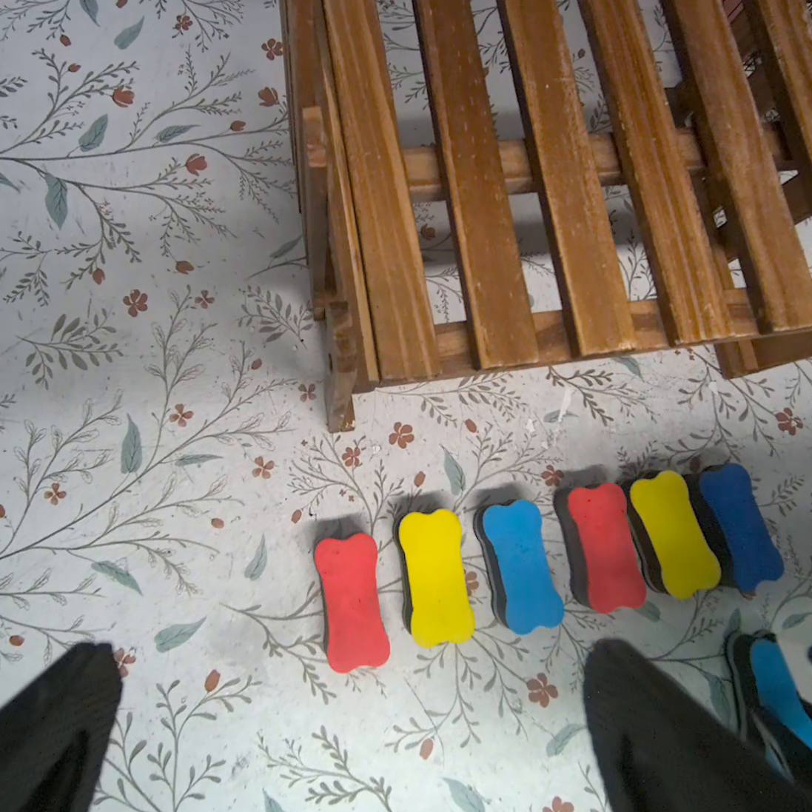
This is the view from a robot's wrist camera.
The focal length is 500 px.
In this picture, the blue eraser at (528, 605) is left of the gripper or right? To grasp the blue eraser at (528, 605), the jaws have to slide right.
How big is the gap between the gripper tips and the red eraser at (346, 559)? Measured at the fingertips, my distance to the red eraser at (346, 559) is 8.0 inches.
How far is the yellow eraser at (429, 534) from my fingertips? The Euclidean distance from the gripper fingertips to the yellow eraser at (429, 534) is 8.4 inches.
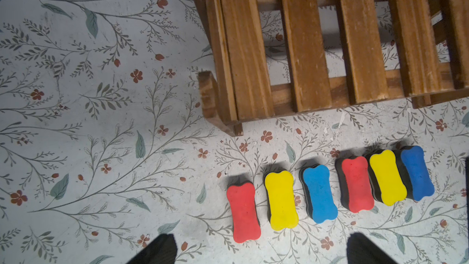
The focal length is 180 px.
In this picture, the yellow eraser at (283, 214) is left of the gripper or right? To grasp the yellow eraser at (283, 214), the jaws have to slide right.
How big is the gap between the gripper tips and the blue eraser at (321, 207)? Measured at the fingertips, my distance to the blue eraser at (321, 207) is 6.9 inches.
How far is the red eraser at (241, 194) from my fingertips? The Euclidean distance from the gripper fingertips to the red eraser at (241, 194) is 5.7 inches.
